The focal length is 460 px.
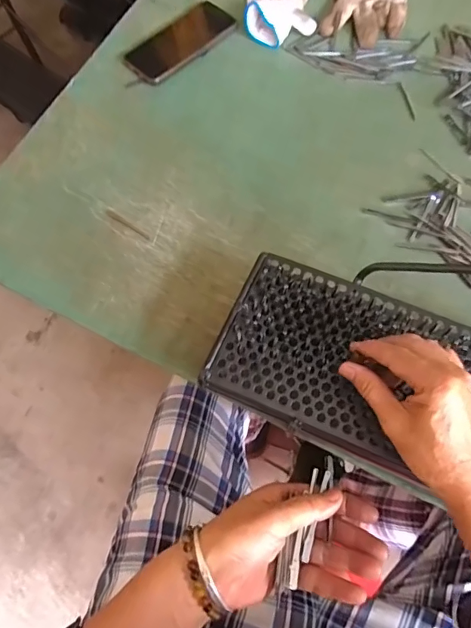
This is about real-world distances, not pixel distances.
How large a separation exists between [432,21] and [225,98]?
12.64 inches

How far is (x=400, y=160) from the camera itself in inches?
22.71

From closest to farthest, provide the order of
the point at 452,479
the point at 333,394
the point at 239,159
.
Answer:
1. the point at 452,479
2. the point at 333,394
3. the point at 239,159

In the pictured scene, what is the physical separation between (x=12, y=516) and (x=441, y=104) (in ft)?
3.85

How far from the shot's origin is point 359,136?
59.2cm

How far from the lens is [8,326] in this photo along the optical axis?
1197 mm

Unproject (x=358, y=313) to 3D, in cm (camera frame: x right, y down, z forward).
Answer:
(11.3, 0.0, 42.3)

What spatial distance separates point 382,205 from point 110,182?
34.2cm

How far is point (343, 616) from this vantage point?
0.44 meters

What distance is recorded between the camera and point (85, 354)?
1120 millimetres

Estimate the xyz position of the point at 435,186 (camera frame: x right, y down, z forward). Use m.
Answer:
(0.243, -0.155, 0.557)

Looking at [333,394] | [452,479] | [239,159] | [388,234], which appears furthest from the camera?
[239,159]

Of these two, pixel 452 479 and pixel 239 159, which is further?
pixel 239 159

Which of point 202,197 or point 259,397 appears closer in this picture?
point 259,397

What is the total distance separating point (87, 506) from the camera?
1042mm

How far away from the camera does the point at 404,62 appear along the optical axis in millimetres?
634

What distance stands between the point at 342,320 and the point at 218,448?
0.23 m

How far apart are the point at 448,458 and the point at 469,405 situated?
0.04m

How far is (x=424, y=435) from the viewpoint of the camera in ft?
1.03

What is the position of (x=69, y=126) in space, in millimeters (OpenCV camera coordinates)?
(-225, -254, 628)

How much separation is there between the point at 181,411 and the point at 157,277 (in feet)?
0.53

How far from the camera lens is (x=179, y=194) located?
0.58 metres

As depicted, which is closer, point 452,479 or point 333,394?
point 452,479
